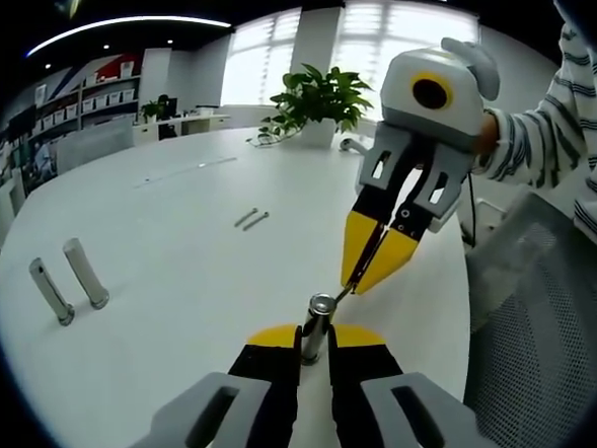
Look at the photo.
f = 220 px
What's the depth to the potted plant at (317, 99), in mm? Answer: The camera is 723 millimetres from the potted plant at (317, 99).
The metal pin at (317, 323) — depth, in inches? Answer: Close to 4.0 inches.
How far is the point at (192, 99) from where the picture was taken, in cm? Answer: Its depth is about 385.0 centimetres.
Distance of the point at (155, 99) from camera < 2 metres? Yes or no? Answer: no
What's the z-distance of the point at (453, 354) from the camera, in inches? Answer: The depth is 5.0 inches.
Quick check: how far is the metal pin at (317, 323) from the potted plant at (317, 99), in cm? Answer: Roughly 81.6 centimetres in a straight line.
